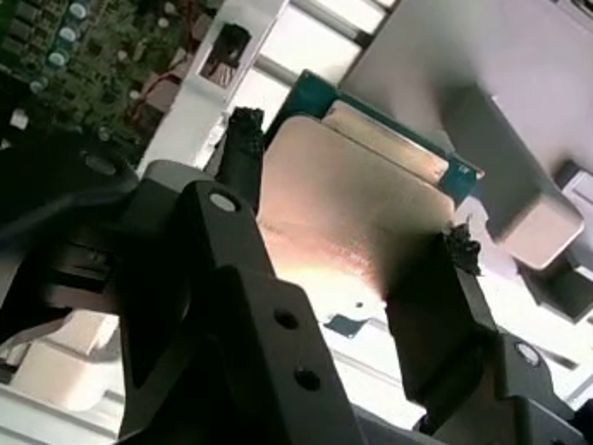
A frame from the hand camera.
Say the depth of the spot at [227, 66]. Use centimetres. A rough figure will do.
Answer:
22 cm.
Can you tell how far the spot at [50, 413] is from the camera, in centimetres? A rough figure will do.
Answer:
52 cm.
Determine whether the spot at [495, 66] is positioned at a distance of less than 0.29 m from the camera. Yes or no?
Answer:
No.
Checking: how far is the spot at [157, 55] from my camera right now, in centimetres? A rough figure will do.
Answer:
36 cm.
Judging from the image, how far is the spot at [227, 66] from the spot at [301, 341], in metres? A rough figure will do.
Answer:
0.15 m.
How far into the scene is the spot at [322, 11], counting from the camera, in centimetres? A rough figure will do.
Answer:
38 cm.
